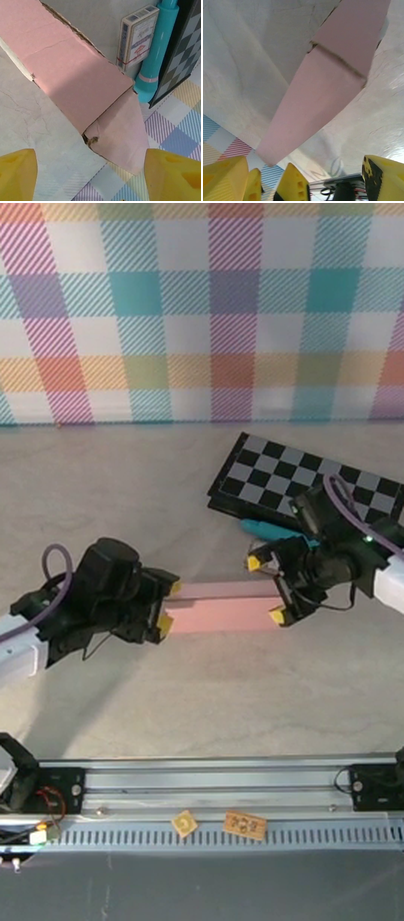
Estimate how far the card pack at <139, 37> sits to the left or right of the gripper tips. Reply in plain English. Roughly 72 mm to the right for the card pack at <139, 37>.
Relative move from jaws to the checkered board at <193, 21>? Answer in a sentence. You'd move 174 mm to the right, 9 mm up and 286 mm forward.
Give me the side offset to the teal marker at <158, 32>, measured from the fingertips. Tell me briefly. Around 109 mm to the right.
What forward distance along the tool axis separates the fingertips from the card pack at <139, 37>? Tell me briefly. Something like 230 mm.
